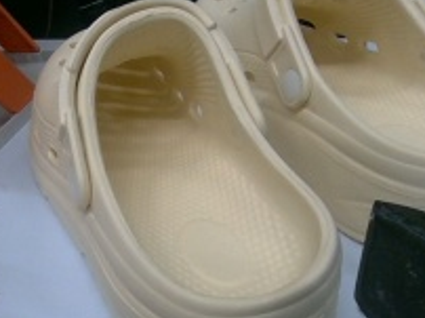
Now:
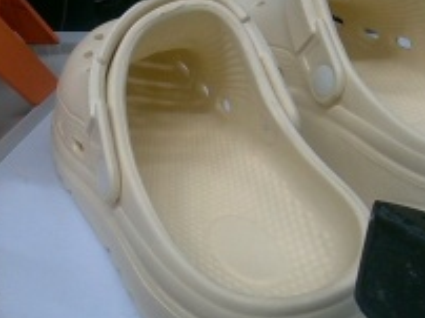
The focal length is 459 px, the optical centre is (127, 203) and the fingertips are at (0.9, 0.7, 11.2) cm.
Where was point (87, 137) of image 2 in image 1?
[60, 145]
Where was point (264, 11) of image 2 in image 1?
[235, 18]
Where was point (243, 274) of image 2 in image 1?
[210, 276]
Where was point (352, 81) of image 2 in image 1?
[318, 85]
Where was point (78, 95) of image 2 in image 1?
[51, 103]
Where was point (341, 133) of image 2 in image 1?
[310, 137]
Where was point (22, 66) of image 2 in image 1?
out of view
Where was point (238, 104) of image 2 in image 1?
[208, 109]
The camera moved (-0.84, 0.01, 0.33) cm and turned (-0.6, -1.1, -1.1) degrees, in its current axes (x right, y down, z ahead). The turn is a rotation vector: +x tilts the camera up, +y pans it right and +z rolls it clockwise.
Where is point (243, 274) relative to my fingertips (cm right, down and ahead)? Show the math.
Match in image 1: (210, 276)
Lens distortion: small
With the camera's turn undone = (210, 276) rotated by (0.6, 1.1, 1.1) degrees = (218, 273)
Shift in x = 218 − 243 = -25 px
Pixels from centre = 218 − 127 = 91 px
Depth = (focal length × move right − pixels from centre × move ahead) / shift = (459 × (-0.84) − 91 × 0.33) / (-25) = (-385.56 − 30.03) / (-25) = -415.59 / (-25) = 16.6 cm
Right of the camera = (x − centre x) × depth / focal length = (243 − 127) × 16.6 / 459 = 4.2 cm
Down from the camera = (y − centre y) × depth / focal length = (274 − 203) × 16.6 / 459 = 2.6 cm
From the fingertips = (right, down, depth) − fingertips = (4.2, 2.6, 16.6) − (0.9, 0.7, 11.2) = (3.3, 1.9, 5.4) cm
If I closed now, would that point be between the fingertips? no
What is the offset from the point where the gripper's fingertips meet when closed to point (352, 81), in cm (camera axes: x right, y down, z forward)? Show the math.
Match in image 1: (318, 85)
Lens distortion: small
With the camera's turn undone = (318, 85) rotated by (0.6, 1.1, 1.1) degrees = (331, 83)
Shift in x = 331 − 352 = -21 px
Pixels from centre = 331 − 127 = 204 px
Depth = (focal length × move right − pixels from centre × move ahead) / shift = (459 × (-0.84) − 204 × 0.33) / (-21) = (-385.56 − 67.32) / (-21) = -452.88 / (-21) = 21.6 cm
Right of the camera = (x − centre x) × depth / focal length = (352 − 127) × 21.6 / 459 = 10.6 cm
Down from the camera = (y − centre y) × depth / focal length = (81 − 203) × 21.6 / 459 = -5.7 cm
From the fingertips = (right, down, depth) − fingertips = (10.6, -5.7, 21.6) − (0.9, 0.7, 11.2) = (9.7, -6.4, 10.4) cm
If I closed now, would that point be between the fingertips? no
